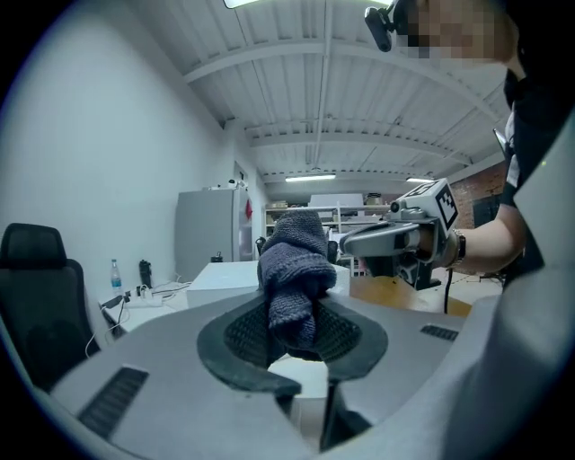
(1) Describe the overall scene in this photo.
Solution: A wide-angle view shows an indoor workspace with pale walls, a ribbed white ceiling, desks and shelving. A gripper in the foreground holds a knitted item, and a person on the right holds another device. An empty black office chair stands on the left.
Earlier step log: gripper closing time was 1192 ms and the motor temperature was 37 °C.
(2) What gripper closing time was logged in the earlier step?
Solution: The logged gripper closing time was 1192 ms.
(3) Out of the spot at pixel (317, 183) and the dark blue-grey knitted cloth seen at (295, 269), which is closer in? Reply in plain English.
Solution: The dark blue-grey knitted cloth seen at (295, 269) is closest.
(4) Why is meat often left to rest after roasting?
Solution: Resting lets the juices settle back through the meat so it stays moist when cut.
(5) Could you check which is nearer to the camera, the spot at pixel (184, 158) or the spot at pixel (276, 153)? Reply in plain English.
Solution: Going with the spot at pixel (184, 158).
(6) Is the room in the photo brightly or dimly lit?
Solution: It is brightly lit, with light strips on the ceiling.
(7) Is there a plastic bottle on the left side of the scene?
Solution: Yes, a clear bottle stands on the white desk at the left.
